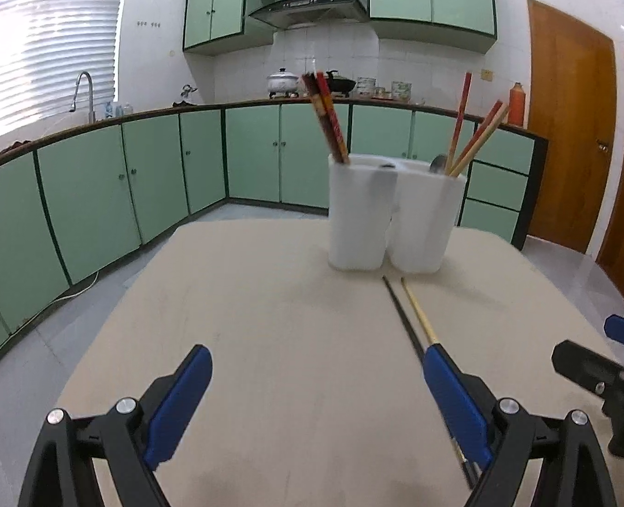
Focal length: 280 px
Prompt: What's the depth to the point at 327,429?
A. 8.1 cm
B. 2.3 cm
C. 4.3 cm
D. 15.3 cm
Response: D.

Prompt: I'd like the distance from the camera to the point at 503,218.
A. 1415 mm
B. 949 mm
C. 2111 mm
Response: A.

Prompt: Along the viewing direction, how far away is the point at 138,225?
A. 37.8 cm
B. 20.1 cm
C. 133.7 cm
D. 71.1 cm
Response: C.

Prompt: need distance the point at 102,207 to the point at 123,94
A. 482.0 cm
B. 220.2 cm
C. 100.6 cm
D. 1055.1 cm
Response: C.

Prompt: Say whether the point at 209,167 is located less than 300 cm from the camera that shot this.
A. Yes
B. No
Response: A.

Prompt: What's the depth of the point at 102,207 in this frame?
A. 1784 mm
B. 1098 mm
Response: B.

